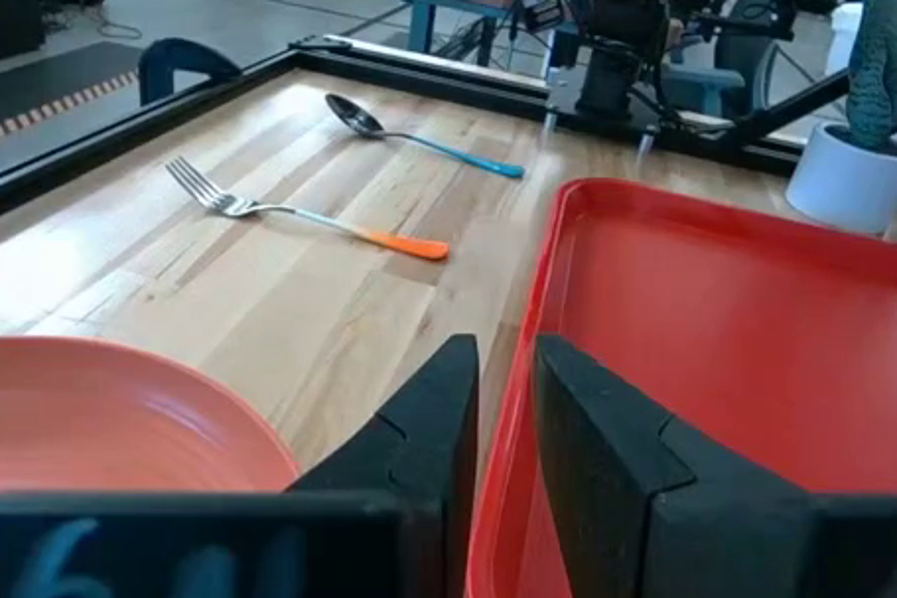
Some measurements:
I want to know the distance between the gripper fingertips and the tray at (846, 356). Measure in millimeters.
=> 386 millimeters.
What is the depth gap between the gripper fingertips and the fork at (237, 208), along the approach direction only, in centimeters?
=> 34.1 centimeters.
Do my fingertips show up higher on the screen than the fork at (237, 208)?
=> No.
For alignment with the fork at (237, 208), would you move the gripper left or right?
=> Left.
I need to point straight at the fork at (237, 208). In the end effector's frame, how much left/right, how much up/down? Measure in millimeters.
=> Left 165 millimeters / down 69 millimeters.
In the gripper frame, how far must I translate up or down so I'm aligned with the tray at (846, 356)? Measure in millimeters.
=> Down 145 millimeters.
